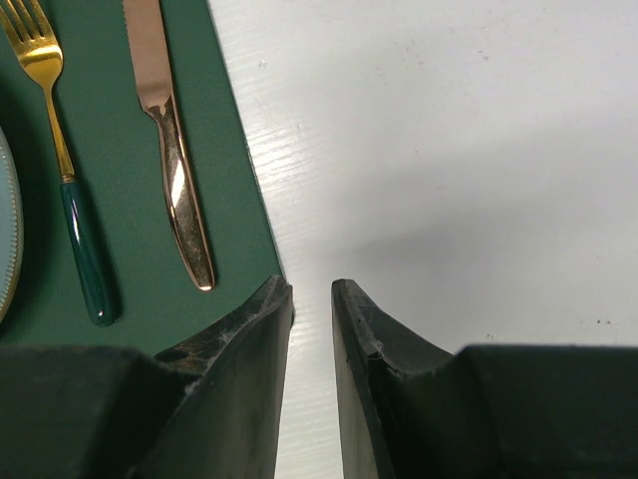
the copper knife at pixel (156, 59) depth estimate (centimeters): 19.9
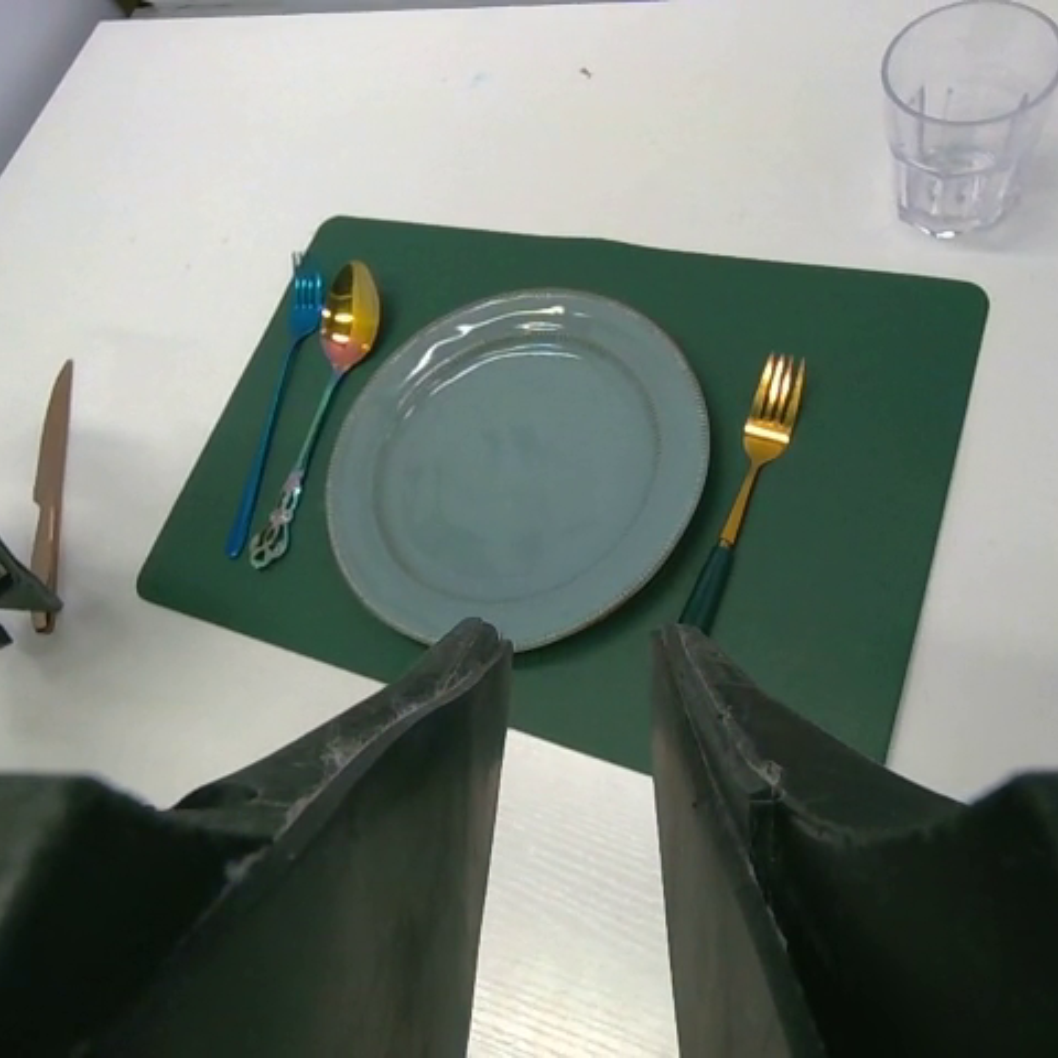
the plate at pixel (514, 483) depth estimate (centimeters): 48.5
